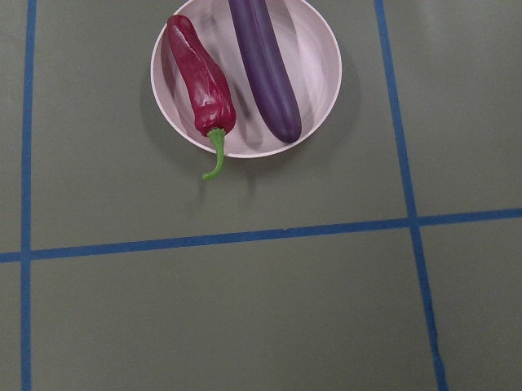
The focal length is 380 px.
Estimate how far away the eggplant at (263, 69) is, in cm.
39.0
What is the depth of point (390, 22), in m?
0.433
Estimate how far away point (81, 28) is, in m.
0.433
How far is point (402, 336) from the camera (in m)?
0.378
